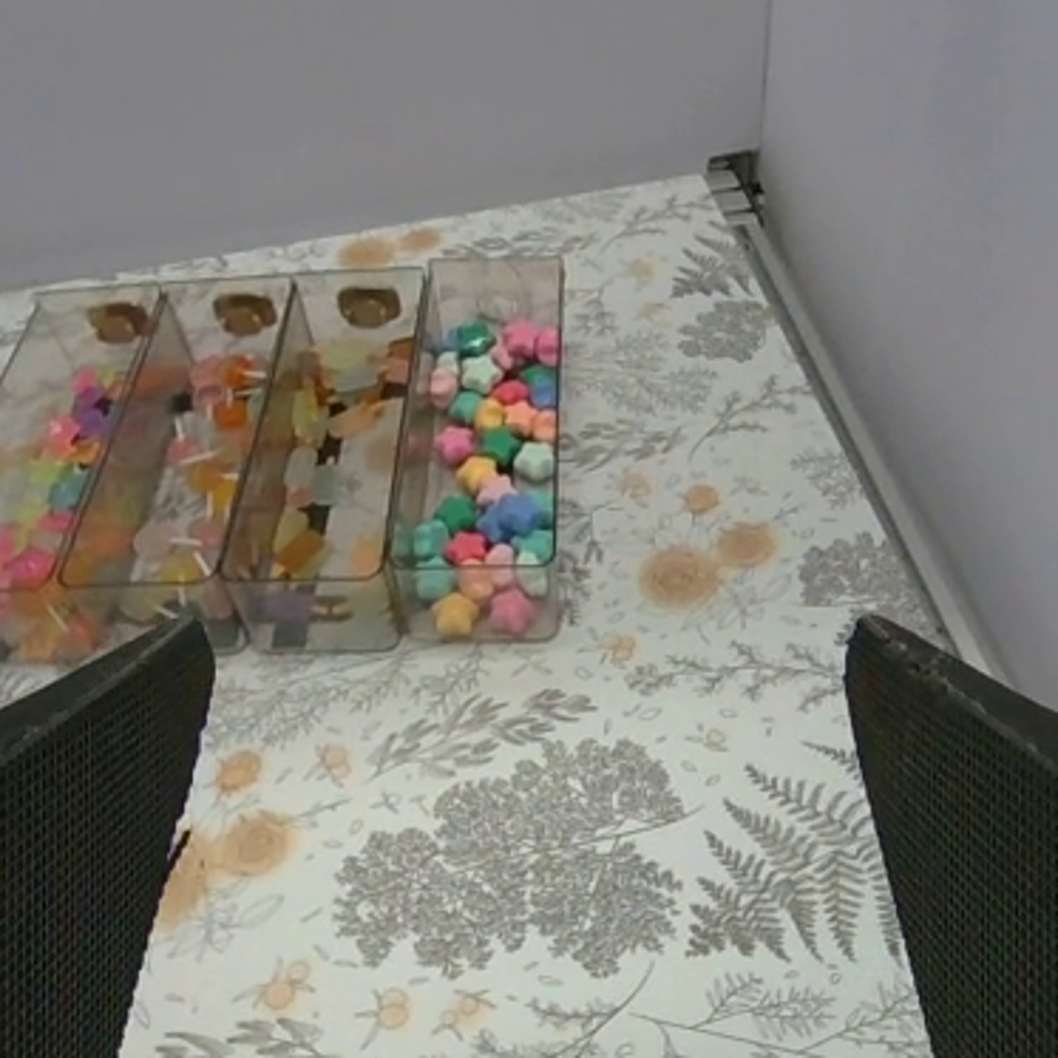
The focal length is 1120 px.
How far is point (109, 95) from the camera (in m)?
0.726
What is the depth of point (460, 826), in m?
0.488
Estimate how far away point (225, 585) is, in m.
0.524
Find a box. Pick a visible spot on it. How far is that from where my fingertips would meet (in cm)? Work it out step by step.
Where the fingertips would meet: at (523, 641), depth ~ 14.9 cm
Box: at (472, 529), depth ~ 59.1 cm
Ahead = object depth - fingertip depth = 59.1 - 14.9 = 44.2 cm
Right of the fingertips ~ -3.1 cm
Down from the fingertips ~ -0.2 cm
Straight-line distance = sqrt(ahead**2 + right**2 + down**2) = sqrt(44.2**2 + (-3.1)**2 + (-0.2)**2) = 44.3 cm
